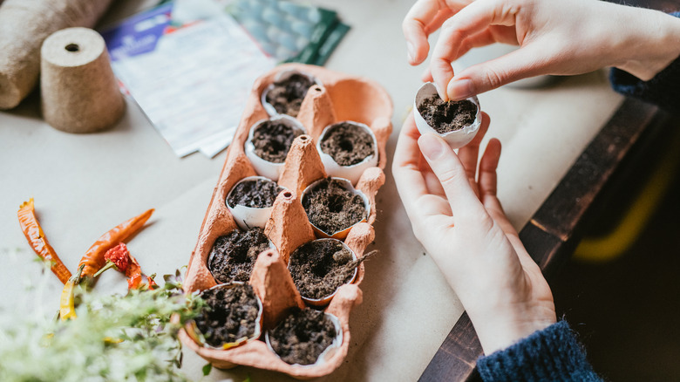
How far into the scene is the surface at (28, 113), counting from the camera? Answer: 0.575 meters
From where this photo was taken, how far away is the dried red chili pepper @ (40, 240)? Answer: 0.489 meters
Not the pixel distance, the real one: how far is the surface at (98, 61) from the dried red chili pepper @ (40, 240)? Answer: 0.156 meters
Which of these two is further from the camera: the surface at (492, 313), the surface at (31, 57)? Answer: the surface at (31, 57)
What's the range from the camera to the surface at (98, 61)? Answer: 0.527 meters
